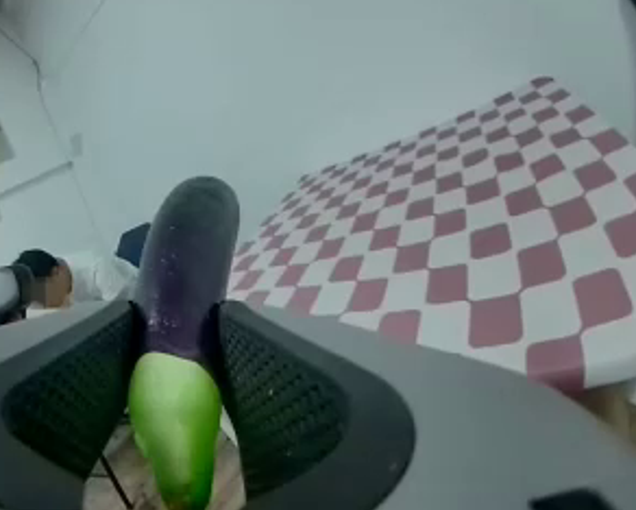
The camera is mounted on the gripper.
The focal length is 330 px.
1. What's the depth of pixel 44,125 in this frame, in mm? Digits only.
1297
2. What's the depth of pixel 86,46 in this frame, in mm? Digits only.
1053
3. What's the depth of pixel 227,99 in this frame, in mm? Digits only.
1113
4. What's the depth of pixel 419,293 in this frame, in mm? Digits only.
580
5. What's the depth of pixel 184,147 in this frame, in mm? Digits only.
1295
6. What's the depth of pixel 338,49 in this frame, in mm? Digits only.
931
